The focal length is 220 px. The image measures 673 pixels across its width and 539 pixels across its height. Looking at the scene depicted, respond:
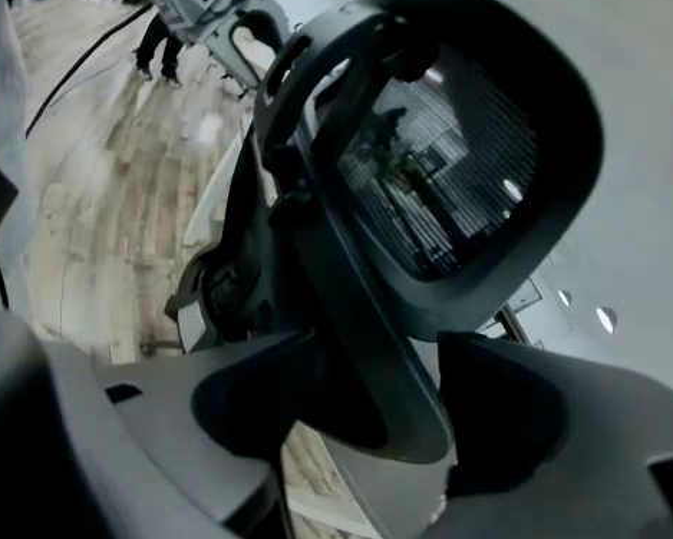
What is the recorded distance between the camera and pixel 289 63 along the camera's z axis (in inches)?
4.16

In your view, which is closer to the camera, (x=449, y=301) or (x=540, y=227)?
(x=540, y=227)

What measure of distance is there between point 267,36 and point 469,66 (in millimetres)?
268

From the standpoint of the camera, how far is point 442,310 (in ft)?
0.436

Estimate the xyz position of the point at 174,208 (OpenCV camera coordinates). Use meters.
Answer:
(-0.926, -0.299, 1.075)

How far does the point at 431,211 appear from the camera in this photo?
133 millimetres

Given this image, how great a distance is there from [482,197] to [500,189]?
0.012 m

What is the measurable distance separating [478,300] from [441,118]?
122mm

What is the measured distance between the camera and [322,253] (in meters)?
0.147

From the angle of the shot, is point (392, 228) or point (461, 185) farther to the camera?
point (392, 228)

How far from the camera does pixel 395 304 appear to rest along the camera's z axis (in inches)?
5.65

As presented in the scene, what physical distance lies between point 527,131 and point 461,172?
0.156 ft

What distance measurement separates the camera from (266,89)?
11.9 centimetres

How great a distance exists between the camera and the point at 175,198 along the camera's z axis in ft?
3.609

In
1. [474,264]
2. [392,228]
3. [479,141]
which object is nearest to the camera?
[479,141]

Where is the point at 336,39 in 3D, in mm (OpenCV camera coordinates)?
(-5, -112, 71)

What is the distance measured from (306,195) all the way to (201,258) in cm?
54.9

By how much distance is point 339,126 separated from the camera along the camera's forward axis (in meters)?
0.144

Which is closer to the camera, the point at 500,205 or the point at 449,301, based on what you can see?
the point at 500,205

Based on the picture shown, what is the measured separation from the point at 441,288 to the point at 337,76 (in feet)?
0.897

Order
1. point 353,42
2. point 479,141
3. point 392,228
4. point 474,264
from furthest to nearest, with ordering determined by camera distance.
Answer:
point 392,228 > point 474,264 > point 479,141 > point 353,42

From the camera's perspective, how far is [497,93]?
73mm

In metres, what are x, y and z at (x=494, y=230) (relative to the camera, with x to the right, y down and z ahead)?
(0.097, -0.021, 0.110)
